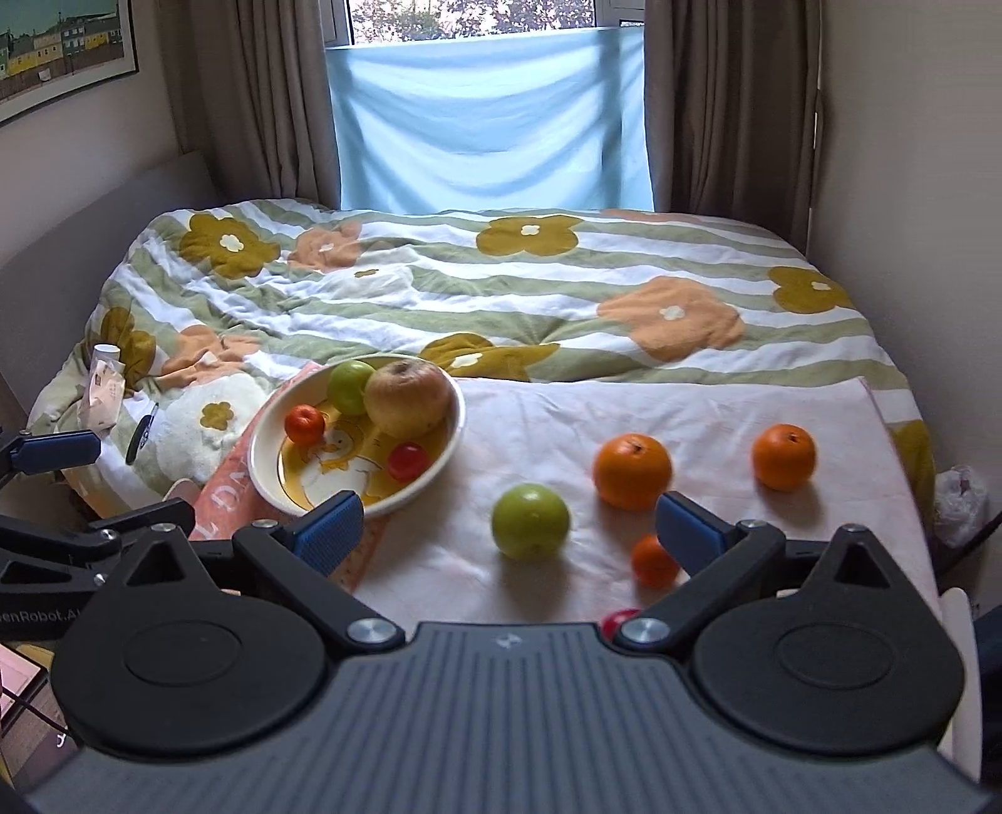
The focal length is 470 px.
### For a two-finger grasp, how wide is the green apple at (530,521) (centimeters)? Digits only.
5.3

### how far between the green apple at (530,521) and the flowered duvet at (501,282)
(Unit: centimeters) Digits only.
76.9

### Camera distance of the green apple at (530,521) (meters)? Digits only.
0.291

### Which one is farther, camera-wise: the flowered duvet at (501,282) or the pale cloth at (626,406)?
flowered duvet

